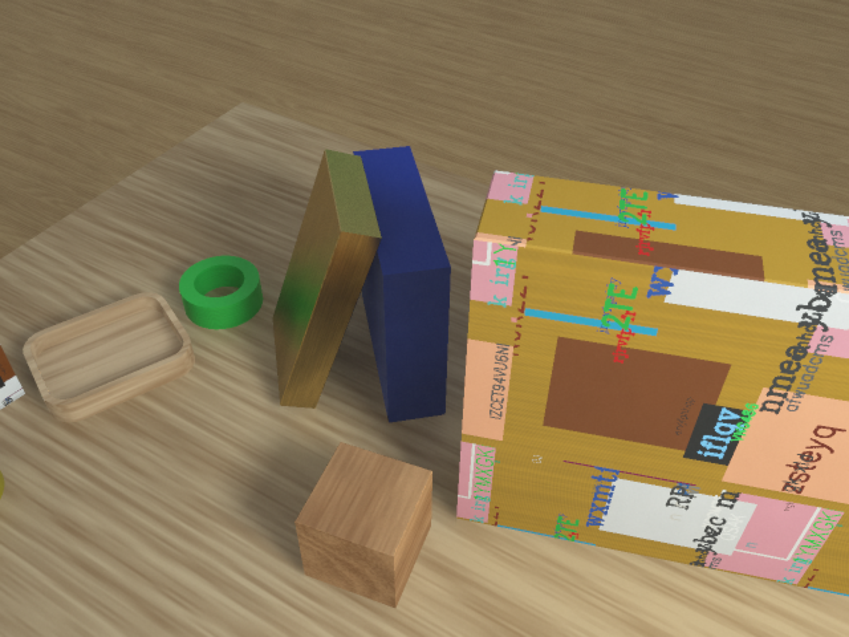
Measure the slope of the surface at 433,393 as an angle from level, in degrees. About 90 deg
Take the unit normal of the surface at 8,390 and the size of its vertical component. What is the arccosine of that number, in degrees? About 90 deg
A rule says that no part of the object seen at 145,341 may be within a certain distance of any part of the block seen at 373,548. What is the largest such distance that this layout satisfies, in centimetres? About 13.4 cm
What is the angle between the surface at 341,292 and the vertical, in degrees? About 0 deg
